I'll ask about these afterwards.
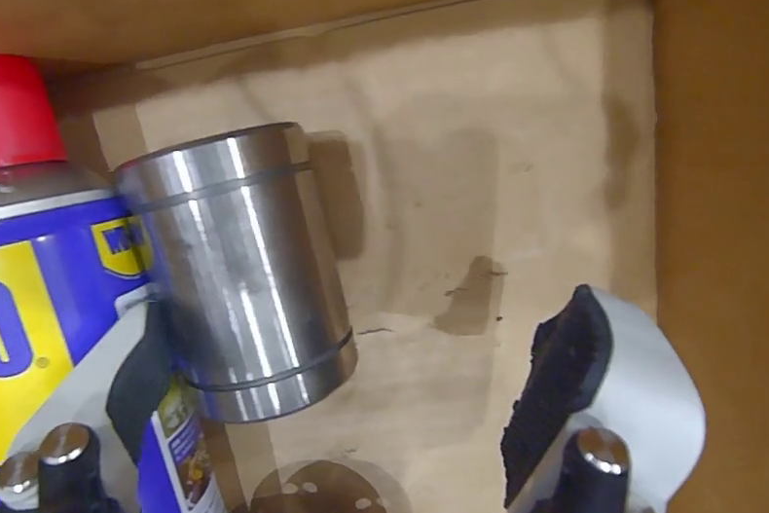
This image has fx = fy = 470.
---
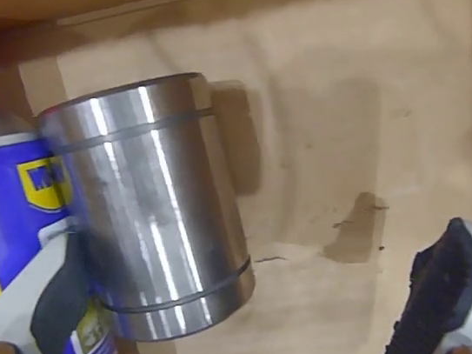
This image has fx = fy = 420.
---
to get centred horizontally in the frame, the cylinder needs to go right.
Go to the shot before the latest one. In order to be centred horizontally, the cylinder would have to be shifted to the right.
